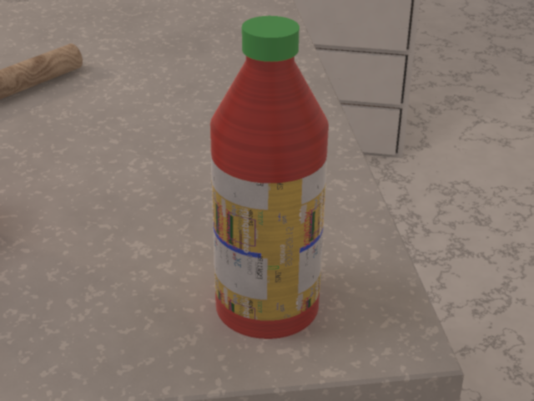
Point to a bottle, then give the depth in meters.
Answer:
(268,188), 0.461 meters

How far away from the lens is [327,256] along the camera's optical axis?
59.0 centimetres

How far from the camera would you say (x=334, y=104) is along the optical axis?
2.567 ft

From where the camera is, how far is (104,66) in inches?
33.28

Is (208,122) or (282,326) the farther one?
(208,122)

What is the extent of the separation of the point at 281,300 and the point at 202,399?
0.241 feet

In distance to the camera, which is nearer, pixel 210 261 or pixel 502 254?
pixel 210 261

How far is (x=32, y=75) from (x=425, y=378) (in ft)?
1.56

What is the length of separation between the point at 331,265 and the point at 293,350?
0.09 meters

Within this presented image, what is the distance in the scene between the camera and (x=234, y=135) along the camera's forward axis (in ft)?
1.49

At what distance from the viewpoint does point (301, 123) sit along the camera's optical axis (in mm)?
453

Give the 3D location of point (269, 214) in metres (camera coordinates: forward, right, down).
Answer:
(0.470, 0.002, 0.008)

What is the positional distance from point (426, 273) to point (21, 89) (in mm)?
1095

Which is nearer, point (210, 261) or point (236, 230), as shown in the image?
point (236, 230)

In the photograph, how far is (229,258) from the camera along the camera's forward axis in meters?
0.50

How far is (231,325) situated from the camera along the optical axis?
526 millimetres

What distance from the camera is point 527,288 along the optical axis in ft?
5.48

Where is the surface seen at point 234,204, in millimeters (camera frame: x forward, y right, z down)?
(474, -18, 2)
